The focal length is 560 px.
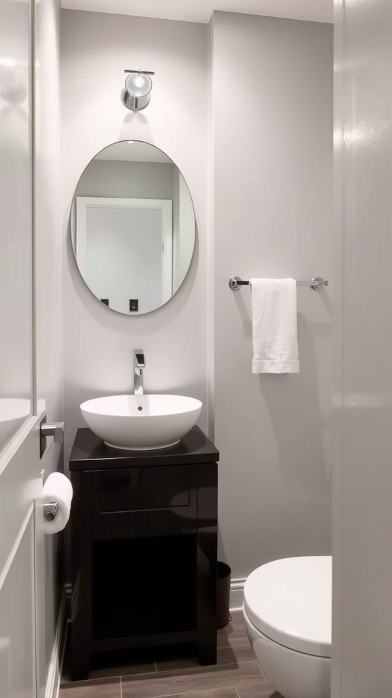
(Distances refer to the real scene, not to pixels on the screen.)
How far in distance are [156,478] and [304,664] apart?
2.57 feet

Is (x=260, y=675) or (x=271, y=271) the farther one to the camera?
(x=271, y=271)

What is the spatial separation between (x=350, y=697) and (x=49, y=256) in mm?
1520

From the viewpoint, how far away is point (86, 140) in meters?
2.38

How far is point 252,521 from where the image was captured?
96.6 inches

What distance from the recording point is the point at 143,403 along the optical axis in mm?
2373

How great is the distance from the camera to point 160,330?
2486mm

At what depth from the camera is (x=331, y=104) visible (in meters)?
2.46

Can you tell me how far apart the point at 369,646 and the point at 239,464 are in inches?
62.7

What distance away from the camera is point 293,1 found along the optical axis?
89.0 inches

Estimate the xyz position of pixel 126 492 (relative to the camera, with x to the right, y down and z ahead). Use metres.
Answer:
(-0.24, 0.50, 1.96)

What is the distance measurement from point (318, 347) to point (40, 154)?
1.44 m

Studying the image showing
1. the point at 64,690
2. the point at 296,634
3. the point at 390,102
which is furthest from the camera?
the point at 64,690

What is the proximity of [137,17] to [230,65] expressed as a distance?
0.45 meters

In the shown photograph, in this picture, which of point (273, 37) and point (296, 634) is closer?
point (296, 634)

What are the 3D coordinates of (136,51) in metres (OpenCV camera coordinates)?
(-0.26, -1.28, 2.40)

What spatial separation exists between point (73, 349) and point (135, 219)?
0.63 meters

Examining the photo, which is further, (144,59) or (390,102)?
(144,59)

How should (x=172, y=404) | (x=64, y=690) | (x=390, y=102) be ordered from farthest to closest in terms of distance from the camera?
(x=172, y=404) > (x=64, y=690) > (x=390, y=102)

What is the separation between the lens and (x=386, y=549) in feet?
2.60

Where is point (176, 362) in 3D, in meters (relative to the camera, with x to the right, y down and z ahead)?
(-0.09, 0.06, 2.50)

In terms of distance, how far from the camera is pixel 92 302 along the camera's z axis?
2.42 metres

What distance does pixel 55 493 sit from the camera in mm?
1373
